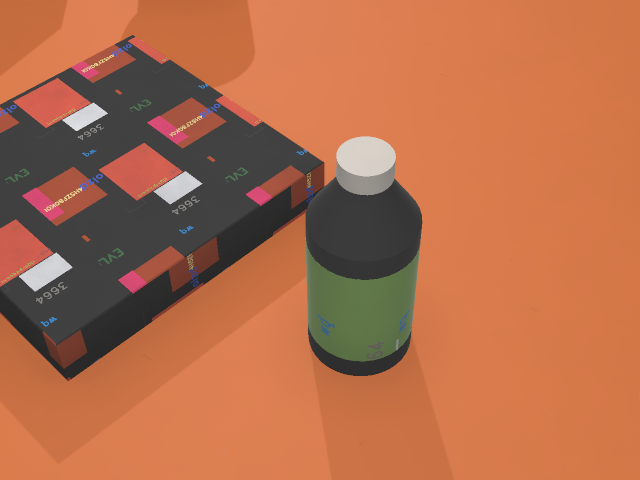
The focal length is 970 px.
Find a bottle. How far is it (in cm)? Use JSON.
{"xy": [362, 262], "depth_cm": 50.3}
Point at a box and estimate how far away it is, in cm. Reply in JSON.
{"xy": [131, 198], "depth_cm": 62.9}
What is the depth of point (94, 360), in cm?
58.2
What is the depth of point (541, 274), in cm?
63.0
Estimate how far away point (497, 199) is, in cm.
67.7
